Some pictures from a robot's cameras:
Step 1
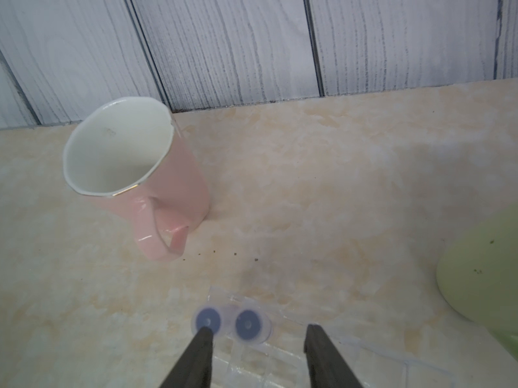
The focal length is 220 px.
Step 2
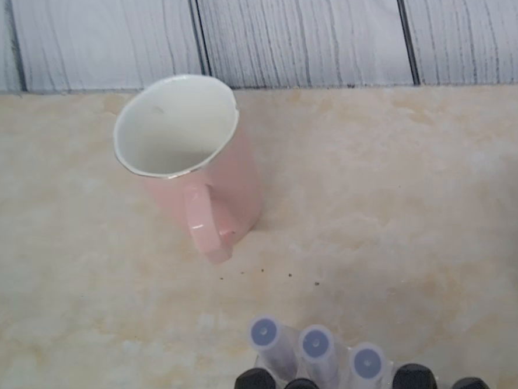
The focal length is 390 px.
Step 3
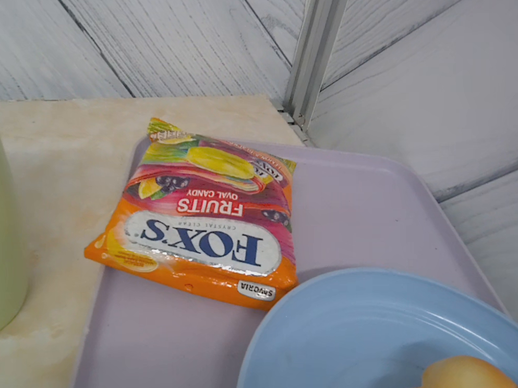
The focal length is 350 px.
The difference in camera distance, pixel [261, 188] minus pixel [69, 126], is -7 centimetres.
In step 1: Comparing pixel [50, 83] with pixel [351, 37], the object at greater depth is pixel [50, 83].
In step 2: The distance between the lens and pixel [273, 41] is 40 centimetres.
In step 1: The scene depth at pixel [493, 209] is 21 centimetres.
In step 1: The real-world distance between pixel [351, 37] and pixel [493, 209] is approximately 23 centimetres.
